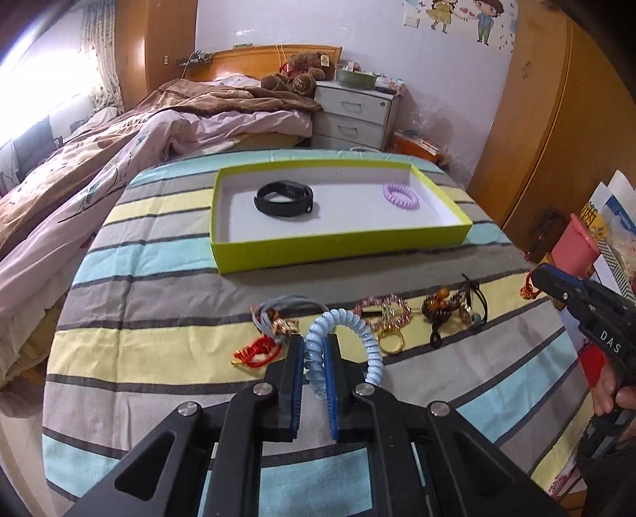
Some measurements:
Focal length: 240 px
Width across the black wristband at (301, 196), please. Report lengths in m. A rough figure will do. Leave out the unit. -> 0.06
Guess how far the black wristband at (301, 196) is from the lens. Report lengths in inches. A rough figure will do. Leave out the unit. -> 11
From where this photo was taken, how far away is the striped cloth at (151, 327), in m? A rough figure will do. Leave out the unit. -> 0.15
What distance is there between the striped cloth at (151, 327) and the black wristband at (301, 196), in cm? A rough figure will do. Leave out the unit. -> 20
